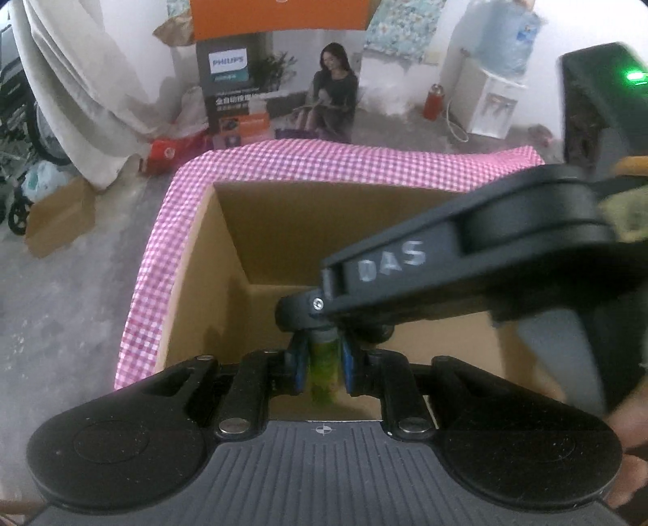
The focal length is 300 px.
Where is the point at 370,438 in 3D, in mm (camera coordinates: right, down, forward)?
(10, 38, 58)

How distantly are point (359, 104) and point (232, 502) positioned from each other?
1.470 meters

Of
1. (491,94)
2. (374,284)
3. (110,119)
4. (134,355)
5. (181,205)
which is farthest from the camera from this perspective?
(491,94)

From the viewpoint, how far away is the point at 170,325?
112mm

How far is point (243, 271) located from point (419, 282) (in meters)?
0.182

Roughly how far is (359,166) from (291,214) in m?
0.179

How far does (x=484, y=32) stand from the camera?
36.60 inches

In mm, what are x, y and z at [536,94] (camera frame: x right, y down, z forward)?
(1178, -963, 1197)

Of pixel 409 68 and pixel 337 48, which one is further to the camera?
pixel 409 68

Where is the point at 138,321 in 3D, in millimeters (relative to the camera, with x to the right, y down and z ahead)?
(-160, 47, 220)

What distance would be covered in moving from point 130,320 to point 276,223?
15.7 cm

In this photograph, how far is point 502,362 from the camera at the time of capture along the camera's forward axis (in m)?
0.219

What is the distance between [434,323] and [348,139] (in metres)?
0.777

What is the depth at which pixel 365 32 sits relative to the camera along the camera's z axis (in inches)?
23.28

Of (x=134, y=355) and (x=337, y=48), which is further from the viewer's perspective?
(x=337, y=48)

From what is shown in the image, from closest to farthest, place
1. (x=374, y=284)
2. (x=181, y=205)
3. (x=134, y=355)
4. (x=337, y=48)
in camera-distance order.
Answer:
(x=374, y=284)
(x=134, y=355)
(x=181, y=205)
(x=337, y=48)

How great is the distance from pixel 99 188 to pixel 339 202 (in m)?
1.101

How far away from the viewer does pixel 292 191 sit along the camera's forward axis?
0.170 m

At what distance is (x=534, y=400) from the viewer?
58 mm

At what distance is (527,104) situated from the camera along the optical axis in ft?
4.162

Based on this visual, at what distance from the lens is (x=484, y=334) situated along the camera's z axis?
0.233m

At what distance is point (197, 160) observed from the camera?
1.099ft

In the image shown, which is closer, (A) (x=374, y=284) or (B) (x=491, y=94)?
(A) (x=374, y=284)
